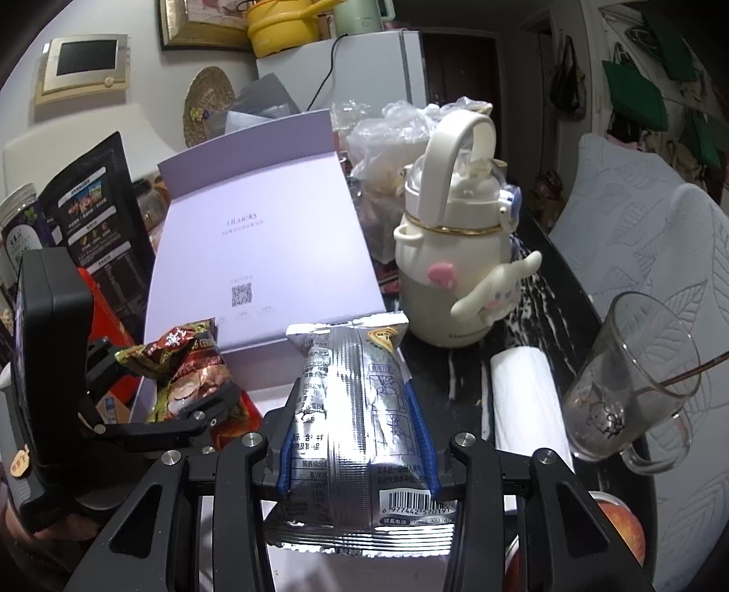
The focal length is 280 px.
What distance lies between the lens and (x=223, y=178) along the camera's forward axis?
28.7 cm

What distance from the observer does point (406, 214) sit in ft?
0.66

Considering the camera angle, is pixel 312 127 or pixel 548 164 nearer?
pixel 312 127

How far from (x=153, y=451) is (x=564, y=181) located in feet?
8.04

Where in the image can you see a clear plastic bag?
(387, 137)

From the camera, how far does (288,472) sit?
0.07m

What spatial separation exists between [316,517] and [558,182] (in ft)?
7.89

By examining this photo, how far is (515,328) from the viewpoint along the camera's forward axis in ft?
0.84

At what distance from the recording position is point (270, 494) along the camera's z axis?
0.205 feet

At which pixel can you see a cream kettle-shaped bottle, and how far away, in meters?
(455, 255), 0.179 meters

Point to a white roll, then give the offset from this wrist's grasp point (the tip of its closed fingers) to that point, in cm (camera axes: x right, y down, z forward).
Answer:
[523,401], offset (11.8, 2.9, 4.0)

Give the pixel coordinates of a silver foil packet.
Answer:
(351, 410)

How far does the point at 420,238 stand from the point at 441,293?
0.137ft

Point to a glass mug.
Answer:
(637, 383)

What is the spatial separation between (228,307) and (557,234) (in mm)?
789

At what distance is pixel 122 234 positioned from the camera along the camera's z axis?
0.23 metres

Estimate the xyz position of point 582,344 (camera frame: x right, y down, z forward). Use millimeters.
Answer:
(235, 35, 225)

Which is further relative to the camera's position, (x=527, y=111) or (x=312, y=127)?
(x=527, y=111)

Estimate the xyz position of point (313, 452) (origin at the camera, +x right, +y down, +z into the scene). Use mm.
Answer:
(-13, 42, 75)

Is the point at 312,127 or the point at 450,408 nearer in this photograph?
the point at 450,408

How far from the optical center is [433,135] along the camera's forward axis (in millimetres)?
138

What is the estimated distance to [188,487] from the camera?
0.06 meters
